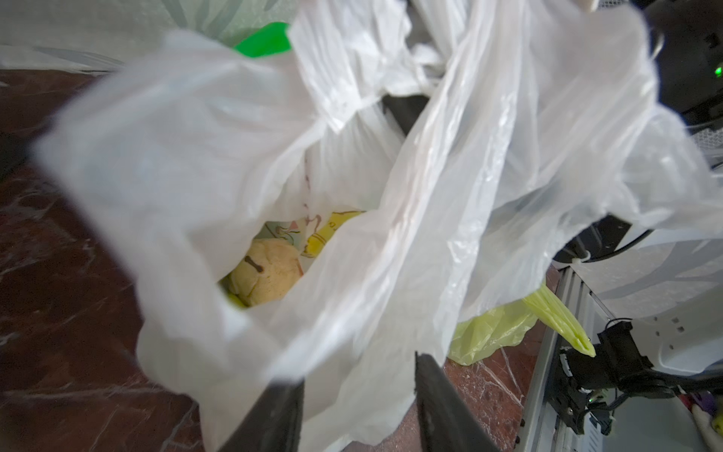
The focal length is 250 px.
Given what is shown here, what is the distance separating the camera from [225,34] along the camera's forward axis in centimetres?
43.2

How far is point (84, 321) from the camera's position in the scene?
0.711ft

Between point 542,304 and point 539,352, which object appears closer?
point 542,304

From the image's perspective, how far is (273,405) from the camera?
0.070 metres

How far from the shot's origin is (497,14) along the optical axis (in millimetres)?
74

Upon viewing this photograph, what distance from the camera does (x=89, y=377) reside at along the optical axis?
0.664ft

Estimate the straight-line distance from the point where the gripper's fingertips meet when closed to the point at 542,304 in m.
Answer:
0.302

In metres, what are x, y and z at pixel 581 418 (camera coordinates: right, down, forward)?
(0.358, 0.293, 0.408)

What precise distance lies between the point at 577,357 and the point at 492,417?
21.6 centimetres

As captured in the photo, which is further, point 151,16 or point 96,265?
point 151,16

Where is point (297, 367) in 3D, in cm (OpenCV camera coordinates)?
(-2.1, 4.5, 8.4)

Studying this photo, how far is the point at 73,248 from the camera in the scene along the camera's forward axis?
0.778 ft

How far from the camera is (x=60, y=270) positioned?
0.225 meters

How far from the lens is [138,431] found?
0.656 ft

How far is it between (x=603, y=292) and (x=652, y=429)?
10.78 inches

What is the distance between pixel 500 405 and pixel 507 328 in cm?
12.0

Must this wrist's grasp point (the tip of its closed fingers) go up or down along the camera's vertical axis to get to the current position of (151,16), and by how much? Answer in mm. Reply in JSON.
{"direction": "up", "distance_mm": 325}

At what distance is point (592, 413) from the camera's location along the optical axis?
43.9 cm

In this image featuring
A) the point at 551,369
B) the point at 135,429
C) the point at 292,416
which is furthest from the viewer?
the point at 551,369

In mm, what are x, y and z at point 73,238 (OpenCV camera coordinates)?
(-273, 12, 240)

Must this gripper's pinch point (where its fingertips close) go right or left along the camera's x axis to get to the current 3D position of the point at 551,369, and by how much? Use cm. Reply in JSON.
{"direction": "right", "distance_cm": 33.5}

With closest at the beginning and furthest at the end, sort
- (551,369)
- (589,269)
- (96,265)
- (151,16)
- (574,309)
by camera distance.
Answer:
(96,265)
(151,16)
(551,369)
(574,309)
(589,269)

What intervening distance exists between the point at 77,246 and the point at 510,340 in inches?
20.37

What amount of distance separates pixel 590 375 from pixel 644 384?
6.5 cm

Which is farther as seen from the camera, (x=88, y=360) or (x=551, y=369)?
(x=551, y=369)

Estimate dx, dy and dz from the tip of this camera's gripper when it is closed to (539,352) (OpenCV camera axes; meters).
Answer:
(0.333, 0.172, 0.373)

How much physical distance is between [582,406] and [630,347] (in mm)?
127
